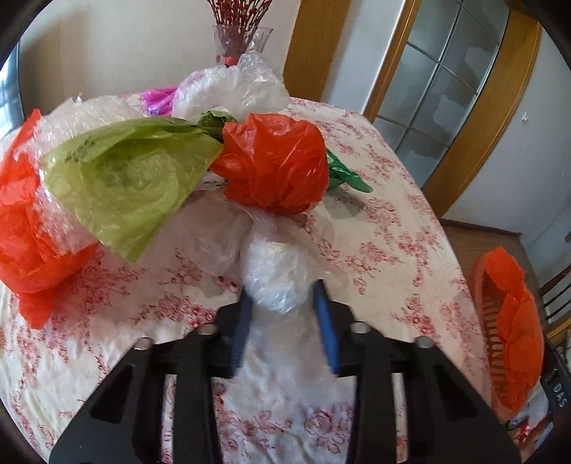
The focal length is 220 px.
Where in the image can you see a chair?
[558, 326]

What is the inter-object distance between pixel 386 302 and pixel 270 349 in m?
0.09

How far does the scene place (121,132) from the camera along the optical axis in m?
0.06

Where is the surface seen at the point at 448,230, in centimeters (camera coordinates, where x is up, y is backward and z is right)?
(1.7, -152.6, 140.9)

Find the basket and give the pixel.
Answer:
[482,314]

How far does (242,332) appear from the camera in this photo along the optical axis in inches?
3.34

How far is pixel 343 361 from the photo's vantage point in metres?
0.07

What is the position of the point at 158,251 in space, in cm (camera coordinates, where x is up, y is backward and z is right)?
(-1.3, -13.4, -8.7)

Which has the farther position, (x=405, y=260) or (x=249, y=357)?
(x=405, y=260)

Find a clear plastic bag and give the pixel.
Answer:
(275, 275)

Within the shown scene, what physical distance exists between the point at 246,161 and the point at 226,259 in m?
0.05

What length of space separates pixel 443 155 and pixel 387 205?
1.66 meters

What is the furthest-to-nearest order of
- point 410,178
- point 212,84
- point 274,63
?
point 274,63 → point 410,178 → point 212,84

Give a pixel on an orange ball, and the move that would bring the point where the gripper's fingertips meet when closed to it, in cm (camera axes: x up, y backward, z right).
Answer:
[275, 164], offset (6.3, 4.1, -0.4)

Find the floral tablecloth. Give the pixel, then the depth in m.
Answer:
(393,232), 0.197 m

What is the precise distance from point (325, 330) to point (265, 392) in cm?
5.5

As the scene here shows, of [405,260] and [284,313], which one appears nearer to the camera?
[284,313]

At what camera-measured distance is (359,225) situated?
0.19 metres

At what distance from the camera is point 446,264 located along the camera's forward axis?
7.42 inches

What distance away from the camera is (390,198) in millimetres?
231

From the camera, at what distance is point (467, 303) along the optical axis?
0.532 ft

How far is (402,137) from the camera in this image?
1213 mm
